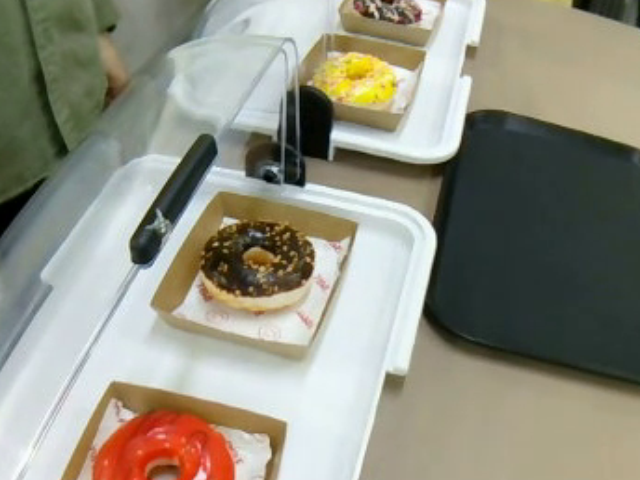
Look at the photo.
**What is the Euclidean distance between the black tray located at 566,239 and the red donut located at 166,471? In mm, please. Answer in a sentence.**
Going straight from the black tray located at 566,239 to the red donut located at 166,471 covers 434 mm.

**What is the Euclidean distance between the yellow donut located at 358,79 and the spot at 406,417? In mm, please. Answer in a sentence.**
Going straight from the yellow donut located at 358,79 to the spot at 406,417 covers 414 mm.

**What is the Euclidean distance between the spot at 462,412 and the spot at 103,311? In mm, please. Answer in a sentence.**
Going straight from the spot at 462,412 to the spot at 103,311 covers 294 mm.

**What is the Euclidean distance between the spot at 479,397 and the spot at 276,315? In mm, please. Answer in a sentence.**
Going straight from the spot at 479,397 to the spot at 276,315 covers 170 mm.

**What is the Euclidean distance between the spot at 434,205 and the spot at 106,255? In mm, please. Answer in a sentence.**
Going straight from the spot at 434,205 to the spot at 106,255 covers 388 mm.

